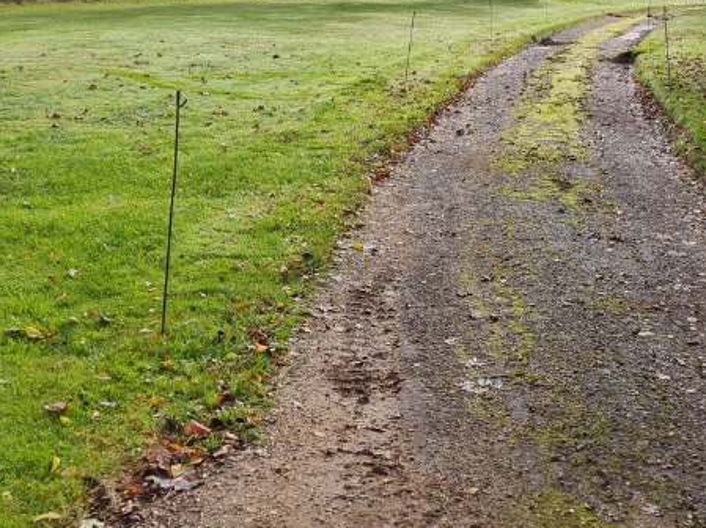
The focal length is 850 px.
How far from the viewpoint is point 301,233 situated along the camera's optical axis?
8312mm

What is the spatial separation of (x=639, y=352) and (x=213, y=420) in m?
3.03

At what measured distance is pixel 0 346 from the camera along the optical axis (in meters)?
6.21

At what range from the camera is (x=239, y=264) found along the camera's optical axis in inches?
297

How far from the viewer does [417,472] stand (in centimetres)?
489

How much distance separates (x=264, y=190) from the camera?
9.41 m

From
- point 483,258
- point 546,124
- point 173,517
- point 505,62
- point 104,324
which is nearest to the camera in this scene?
point 173,517

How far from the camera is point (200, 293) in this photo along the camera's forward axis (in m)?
7.03

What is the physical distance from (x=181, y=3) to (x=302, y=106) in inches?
703

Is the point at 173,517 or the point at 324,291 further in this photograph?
the point at 324,291

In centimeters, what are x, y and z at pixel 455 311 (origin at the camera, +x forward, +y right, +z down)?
(683, 84, 38)

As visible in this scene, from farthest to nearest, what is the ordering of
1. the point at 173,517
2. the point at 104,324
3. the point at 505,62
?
the point at 505,62, the point at 104,324, the point at 173,517

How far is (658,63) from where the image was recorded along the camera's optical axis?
18.0 meters

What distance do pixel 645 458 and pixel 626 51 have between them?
17746 mm

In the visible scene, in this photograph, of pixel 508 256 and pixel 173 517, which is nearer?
pixel 173 517

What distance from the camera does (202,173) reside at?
32.6 feet

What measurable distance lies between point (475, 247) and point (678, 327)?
2.23 metres

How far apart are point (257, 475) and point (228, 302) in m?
2.16

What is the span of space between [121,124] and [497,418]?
8.18m

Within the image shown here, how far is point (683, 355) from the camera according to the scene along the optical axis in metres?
6.05

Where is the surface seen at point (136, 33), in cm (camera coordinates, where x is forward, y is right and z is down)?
(2050, -508, -551)

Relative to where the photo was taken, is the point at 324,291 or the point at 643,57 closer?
the point at 324,291

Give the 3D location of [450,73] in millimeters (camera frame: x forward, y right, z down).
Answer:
(16621, 1969, -3829)
